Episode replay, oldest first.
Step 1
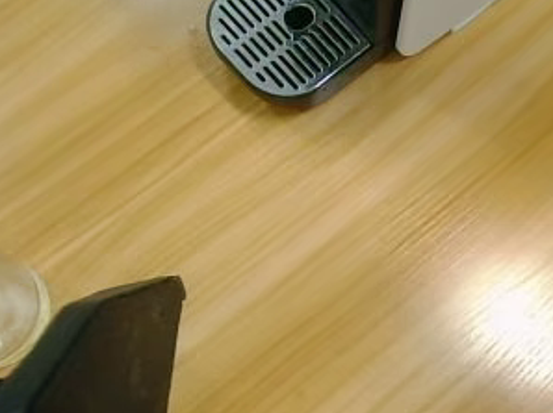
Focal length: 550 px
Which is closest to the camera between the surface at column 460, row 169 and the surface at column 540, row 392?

The surface at column 540, row 392 is in front.

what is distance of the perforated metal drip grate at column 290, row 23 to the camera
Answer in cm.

It's 36.8 cm away.

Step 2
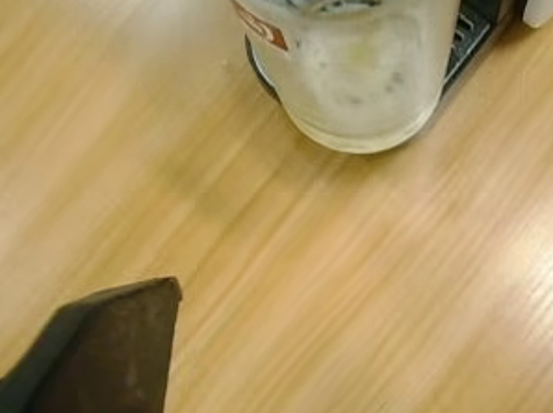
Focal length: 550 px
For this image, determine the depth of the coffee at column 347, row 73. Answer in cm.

17.8 cm, roughly.

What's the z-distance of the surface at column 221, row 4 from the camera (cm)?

About 28.3 cm from the camera.

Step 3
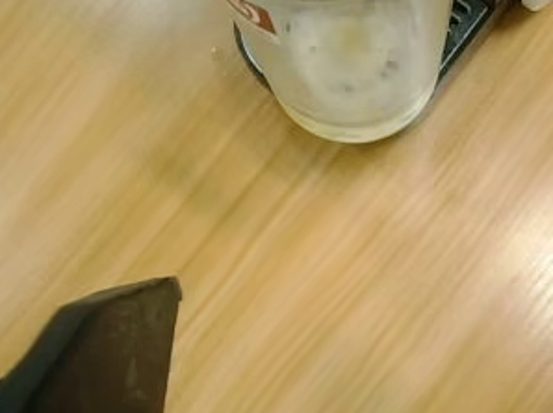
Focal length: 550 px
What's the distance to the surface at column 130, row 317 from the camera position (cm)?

Depth: 10.5 cm.

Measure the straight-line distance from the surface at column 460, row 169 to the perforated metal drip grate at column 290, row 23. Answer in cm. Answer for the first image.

Just about 13.7 cm.

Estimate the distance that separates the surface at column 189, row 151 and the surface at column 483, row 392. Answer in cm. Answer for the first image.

Looks like 23.5 cm.

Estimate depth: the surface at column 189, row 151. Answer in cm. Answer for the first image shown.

The camera is 37.2 cm from the surface at column 189, row 151.

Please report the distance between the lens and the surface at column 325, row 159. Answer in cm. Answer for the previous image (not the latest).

25.0 cm or so.

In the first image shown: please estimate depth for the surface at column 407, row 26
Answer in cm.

Approximately 34.8 cm.

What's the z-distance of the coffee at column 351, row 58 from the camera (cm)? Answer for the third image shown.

The coffee at column 351, row 58 sits about 17.3 cm away.

